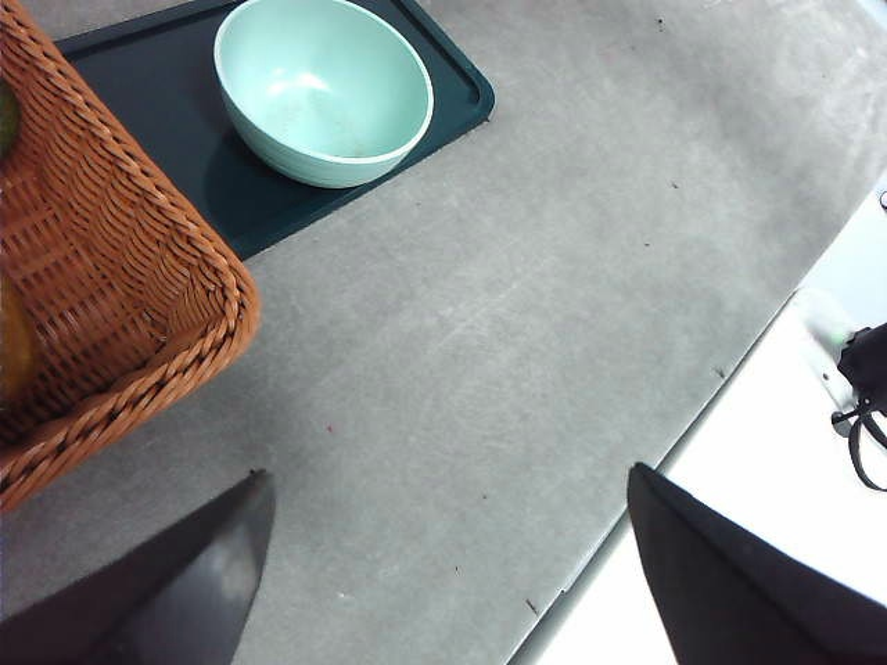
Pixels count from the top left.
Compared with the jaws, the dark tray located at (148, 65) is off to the left.
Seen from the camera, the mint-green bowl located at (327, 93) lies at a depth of forty-one centimetres.
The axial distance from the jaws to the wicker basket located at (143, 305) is nineteen centimetres.
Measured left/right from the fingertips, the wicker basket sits fifteen centimetres to the left.
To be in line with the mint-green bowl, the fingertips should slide eight centimetres to the left.
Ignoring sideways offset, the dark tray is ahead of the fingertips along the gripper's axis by thirty centimetres.
